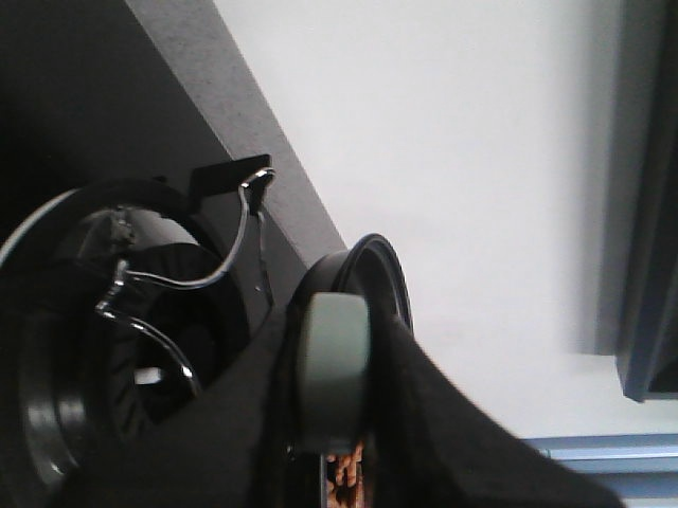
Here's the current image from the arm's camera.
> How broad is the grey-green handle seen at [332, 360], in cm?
About 1.4 centimetres.
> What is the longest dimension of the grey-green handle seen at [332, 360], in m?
I'd say 0.033 metres.
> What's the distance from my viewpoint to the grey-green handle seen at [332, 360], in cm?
It's about 10.3 centimetres away.
